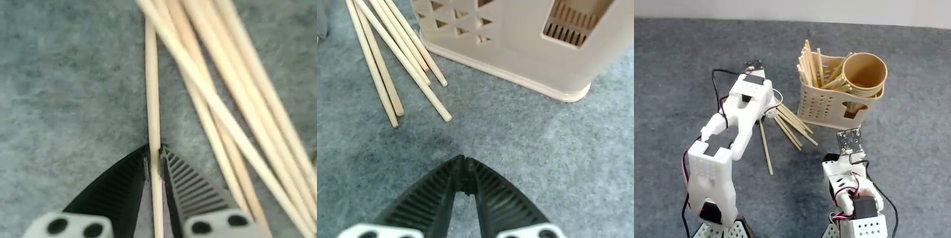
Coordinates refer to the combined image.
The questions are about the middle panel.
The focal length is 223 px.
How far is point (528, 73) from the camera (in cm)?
16.3
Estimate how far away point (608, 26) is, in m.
0.102
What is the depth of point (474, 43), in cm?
15.6
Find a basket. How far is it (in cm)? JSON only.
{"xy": [515, 44], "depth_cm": 13.9}
